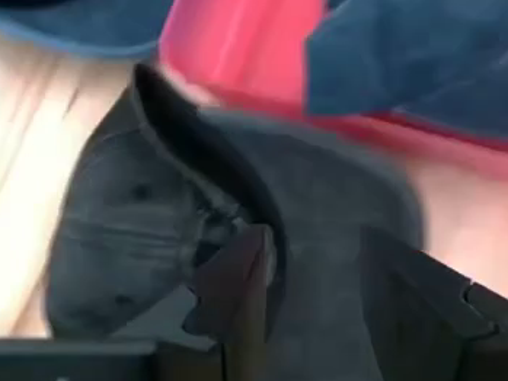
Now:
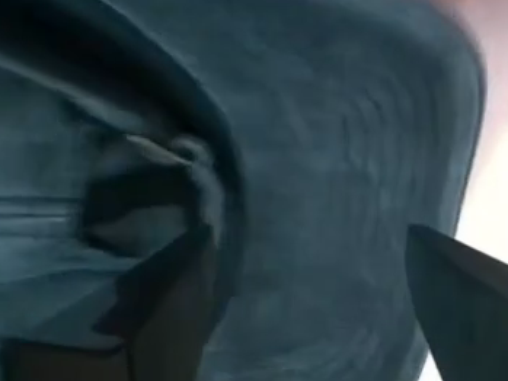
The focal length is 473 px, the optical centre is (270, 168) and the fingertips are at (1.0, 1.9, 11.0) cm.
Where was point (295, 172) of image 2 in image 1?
[317, 256]
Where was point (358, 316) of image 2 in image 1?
[350, 364]
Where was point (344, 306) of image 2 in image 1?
[340, 356]
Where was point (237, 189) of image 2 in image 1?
[283, 262]
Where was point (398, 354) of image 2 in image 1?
out of view
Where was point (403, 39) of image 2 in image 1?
[381, 182]
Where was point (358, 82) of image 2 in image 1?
[356, 202]
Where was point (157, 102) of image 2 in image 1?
[249, 204]
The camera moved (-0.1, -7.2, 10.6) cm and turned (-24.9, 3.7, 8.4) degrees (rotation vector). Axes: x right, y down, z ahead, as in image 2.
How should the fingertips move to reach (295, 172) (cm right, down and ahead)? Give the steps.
Match in image 1: (317, 256)
Lens distortion: small
Corrected for the turn = (317, 256) rotated by (24.9, -3.7, -8.4) degrees = (284, 42)
Shift in y = 42 − 172 = -130 px
Pixels from centre = 42 − 168 = -126 px
Depth = (focal length × move down − pixels from centre × move ahead) ÷ shift = (473 × (-7.2) − (-126) × 10.6) ÷ (-130) = (-3405.6 − (-1335.6)) ÷ (-130) = -2070 ÷ (-130) = 15.9 cm
Right of the camera = (x − centre x) × depth ÷ focal length = (295 − 270) × 15.9 ÷ 473 = 0.8 cm
Down from the camera = (y − centre y) × depth ÷ focal length = (172 − 168) × 15.9 ÷ 473 = 0.1 cm
Offset = (right, down, depth) − fingertips = (0.8, 0.1, 15.9) − (1.0, 1.9, 11.0) = (-0.2, -1.8, 4.9) cm
Between the fingers? no
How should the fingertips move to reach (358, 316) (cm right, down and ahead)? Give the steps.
Match in image 1: (350, 364)
Lens distortion: small
Corrected for the turn = (350, 364) rotated by (24.9, -3.7, -8.4) degrees = (325, 138)
Shift in y = 138 − 316 = -178 px
Pixels from centre = 138 − 168 = -30 px
Depth = (focal length × move down − pixels from centre × move ahead) ÷ shift = (473 × (-7.2) − (-30) × 10.6) ÷ (-178) = (-3405.6 − (-318)) ÷ (-178) = -3087.6 ÷ (-178) = 17.3 cm
Right of the camera = (x − centre x) × depth ÷ focal length = (358 − 270) × 17.3 ÷ 473 = 3.2 cm
Down from the camera = (y − centre y) × depth ÷ focal length = (316 − 168) × 17.3 ÷ 473 = 5.4 cm
Offset = (right, down, depth) − fingertips = (3.2, 5.4, 17.3) − (1.0, 1.9, 11.0) = (2.2, 3.5, 6.3) cm
Between the fingers? no
